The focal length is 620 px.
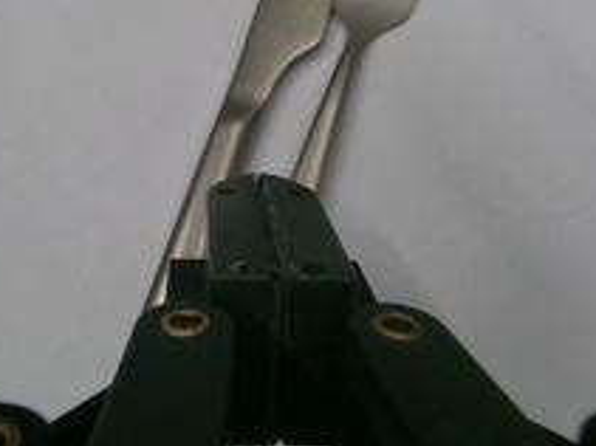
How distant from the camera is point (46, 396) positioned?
136 millimetres

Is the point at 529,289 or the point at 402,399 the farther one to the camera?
the point at 529,289

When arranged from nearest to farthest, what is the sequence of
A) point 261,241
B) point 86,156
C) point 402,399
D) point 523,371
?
point 402,399, point 261,241, point 523,371, point 86,156

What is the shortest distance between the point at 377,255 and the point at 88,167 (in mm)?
77

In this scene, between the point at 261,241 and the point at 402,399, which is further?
the point at 261,241

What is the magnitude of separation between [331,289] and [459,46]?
0.116 metres

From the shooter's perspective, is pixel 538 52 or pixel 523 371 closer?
pixel 523 371

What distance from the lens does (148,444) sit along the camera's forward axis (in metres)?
0.051

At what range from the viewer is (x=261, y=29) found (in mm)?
169

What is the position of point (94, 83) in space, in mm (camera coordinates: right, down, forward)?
(-59, -40, 169)

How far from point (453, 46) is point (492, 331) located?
0.075 metres

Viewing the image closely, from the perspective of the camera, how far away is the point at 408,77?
0.165 metres

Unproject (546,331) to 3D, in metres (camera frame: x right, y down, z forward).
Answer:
(0.051, 0.022, 0.140)

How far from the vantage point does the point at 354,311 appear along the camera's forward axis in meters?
0.074

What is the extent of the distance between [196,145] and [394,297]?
62 mm

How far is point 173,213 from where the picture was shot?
152mm

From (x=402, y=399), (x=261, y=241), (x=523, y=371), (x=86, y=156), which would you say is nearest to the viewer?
(x=402, y=399)

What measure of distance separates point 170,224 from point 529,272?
0.082 m

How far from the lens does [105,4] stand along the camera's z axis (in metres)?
0.180

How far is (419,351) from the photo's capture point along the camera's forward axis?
67 mm

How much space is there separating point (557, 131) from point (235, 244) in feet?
0.348

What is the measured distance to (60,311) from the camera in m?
0.143

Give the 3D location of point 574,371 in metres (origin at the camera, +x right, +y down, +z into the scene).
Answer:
(0.055, 0.030, 0.138)
